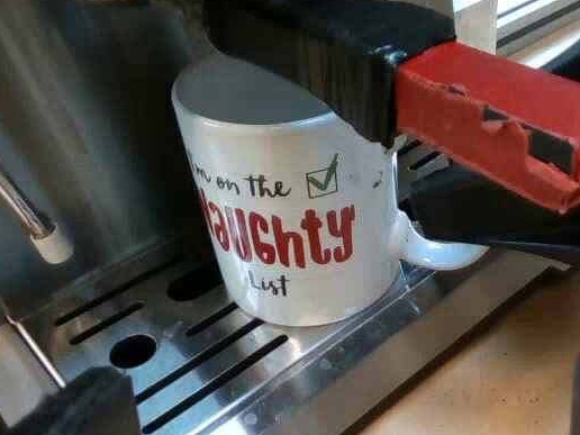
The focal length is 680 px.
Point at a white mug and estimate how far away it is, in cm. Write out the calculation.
Position in the image: (310, 233)
Endpoints: (175, 83), (379, 294)
Span in the image = √((379 - 175)² + (294 - 83)²) = 293 px
Physical span ≈ 11.9 cm
Distance = focal length × physical span / span in the image = 680 × 11.9 / 293 = 27.6 cm
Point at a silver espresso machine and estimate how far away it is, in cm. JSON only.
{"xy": [93, 272], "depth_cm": 32.1}
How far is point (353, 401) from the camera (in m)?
0.28
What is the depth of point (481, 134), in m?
0.13
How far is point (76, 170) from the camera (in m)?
0.30
